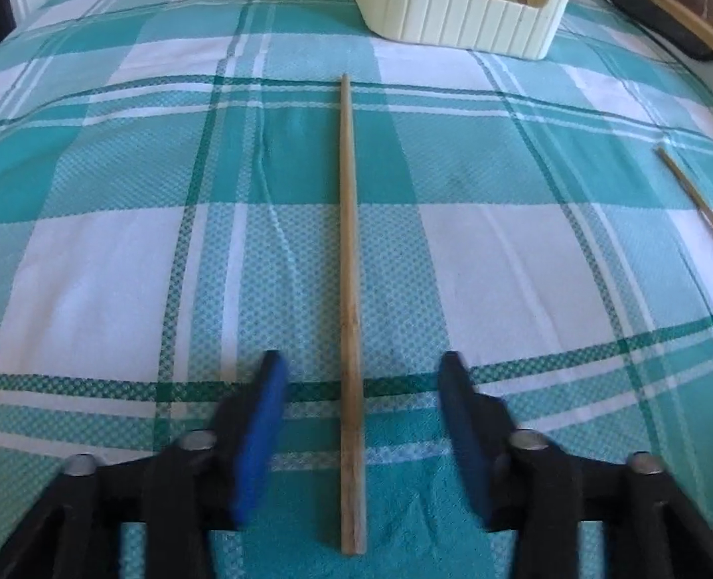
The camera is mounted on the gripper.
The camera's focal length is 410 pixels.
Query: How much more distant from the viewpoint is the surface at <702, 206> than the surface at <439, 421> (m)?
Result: 0.082 m
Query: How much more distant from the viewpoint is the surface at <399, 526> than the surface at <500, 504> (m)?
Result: 0.039 m
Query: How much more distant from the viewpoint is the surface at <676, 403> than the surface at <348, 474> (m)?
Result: 0.020 m
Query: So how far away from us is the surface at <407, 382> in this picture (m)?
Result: 0.130 m
